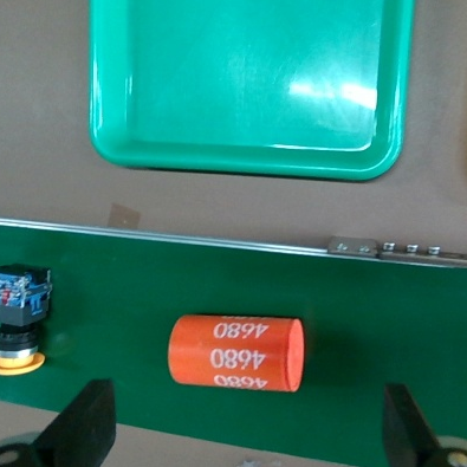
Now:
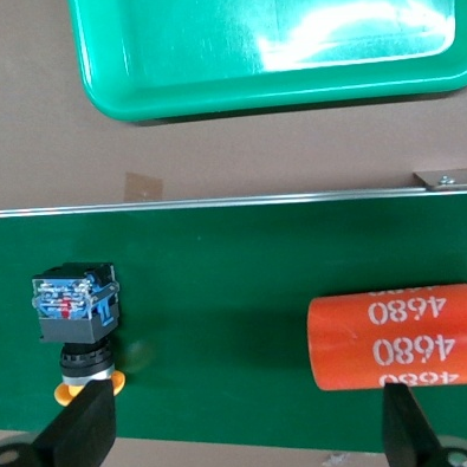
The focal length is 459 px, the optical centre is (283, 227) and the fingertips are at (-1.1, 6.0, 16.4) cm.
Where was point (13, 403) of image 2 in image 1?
out of view
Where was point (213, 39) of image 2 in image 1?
[194, 113]
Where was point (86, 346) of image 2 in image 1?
[17, 328]
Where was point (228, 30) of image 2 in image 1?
[207, 108]
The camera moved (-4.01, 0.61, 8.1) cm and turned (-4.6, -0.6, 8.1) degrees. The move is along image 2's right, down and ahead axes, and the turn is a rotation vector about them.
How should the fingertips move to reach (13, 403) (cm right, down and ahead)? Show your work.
Match in image 1: out of view, so can't triangulate
Estimated depth ≈ 30.3 cm
Right of the camera ≈ -18.0 cm
Down from the camera ≈ 11.8 cm
From the fingertips = (right, down, depth) − fingertips = (-18.0, 11.8, 30.3) − (-1.1, 6.0, 16.4) = (-16.9, 5.8, 13.9) cm
Would closing now pinch that exact spot? no
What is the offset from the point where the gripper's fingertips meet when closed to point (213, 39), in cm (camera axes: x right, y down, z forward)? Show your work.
Match in image 1: (194, 113)
Lens distortion: small
Corrected for the turn = (194, 113) rotated by (4.6, 0.6, -8.1) degrees = (179, 87)
Shift in y = 87 − 39 = 48 px
Pixels from centre = 87 − 227 = -140 px
Depth = (focal length × move down − pixels from centre × move ahead) / shift = (459 × 0.61 − (-140) × 8.1) / 48 = (279.99 − (-1134)) / 48 = 1413.99 / 48 = 29.5 cm
Right of the camera = (x − centre x) × depth / focal length = (213 − 283) × 29.5 / 459 = -4.5 cm
Down from the camera = (y − centre y) × depth / focal length = (39 − 227) × 29.5 / 459 = -12.1 cm
From the fingertips = (right, down, depth) − fingertips = (-4.5, -12.1, 29.5) − (-1.1, 6.0, 16.4) = (-3.4, -18.1, 13.1) cm
Would closing now pinch that exact spot? no
